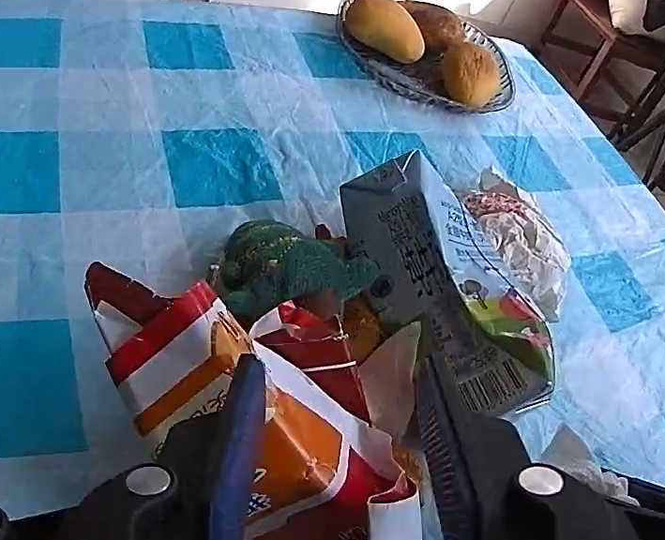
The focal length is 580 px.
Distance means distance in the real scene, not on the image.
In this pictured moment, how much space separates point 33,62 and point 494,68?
320 millimetres

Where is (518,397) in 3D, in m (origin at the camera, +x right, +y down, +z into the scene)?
(0.065, 0.046, 0.195)

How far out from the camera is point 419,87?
394 millimetres

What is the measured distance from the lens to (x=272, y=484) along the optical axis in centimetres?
13.9

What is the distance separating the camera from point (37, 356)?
0.645 ft

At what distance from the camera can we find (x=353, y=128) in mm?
351

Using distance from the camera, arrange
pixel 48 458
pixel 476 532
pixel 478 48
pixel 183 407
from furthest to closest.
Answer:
1. pixel 478 48
2. pixel 48 458
3. pixel 183 407
4. pixel 476 532

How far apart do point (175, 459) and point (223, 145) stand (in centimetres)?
23.9

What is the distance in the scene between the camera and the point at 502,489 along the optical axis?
7.8 centimetres

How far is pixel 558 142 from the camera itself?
0.426 meters

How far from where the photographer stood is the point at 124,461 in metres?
0.186

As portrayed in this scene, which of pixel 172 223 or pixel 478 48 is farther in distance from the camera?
pixel 478 48

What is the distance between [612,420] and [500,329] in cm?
11.1

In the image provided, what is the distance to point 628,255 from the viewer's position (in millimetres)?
360

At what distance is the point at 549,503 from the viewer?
70mm

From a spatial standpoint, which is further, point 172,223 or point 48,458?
point 172,223

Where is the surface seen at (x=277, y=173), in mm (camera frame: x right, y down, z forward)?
(-29, -51, 302)

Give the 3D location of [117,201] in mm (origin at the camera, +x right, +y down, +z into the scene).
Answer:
(-100, -31, 257)

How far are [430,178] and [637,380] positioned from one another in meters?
0.169

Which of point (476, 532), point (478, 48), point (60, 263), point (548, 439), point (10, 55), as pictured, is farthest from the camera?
point (478, 48)

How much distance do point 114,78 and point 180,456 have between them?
27.9cm

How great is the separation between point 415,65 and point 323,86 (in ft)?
0.311

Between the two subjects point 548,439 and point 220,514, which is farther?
point 548,439
